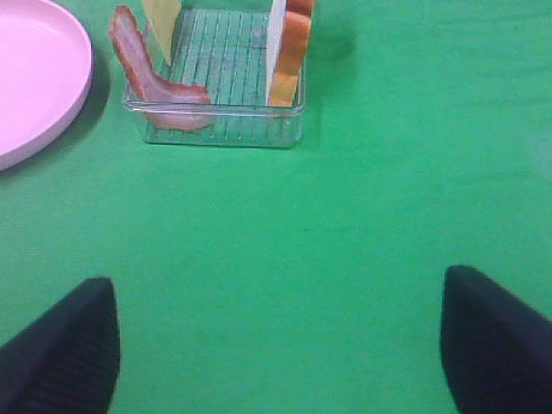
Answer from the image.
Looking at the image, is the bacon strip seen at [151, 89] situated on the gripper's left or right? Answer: Should be left.
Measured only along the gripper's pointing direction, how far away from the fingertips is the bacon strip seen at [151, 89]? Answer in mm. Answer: The bacon strip seen at [151, 89] is 342 millimetres ahead.
